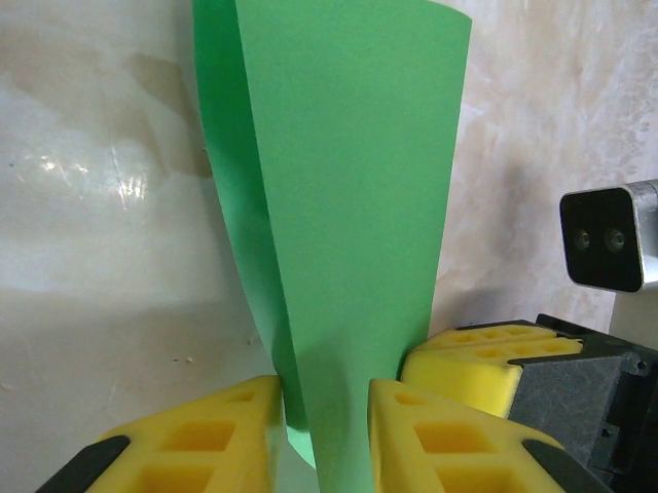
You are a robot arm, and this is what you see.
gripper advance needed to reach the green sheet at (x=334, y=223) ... 0.016 m
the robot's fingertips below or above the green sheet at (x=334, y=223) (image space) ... below
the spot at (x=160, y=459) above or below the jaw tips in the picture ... below
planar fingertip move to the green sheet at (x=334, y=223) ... 0.002 m right, 0.037 m up
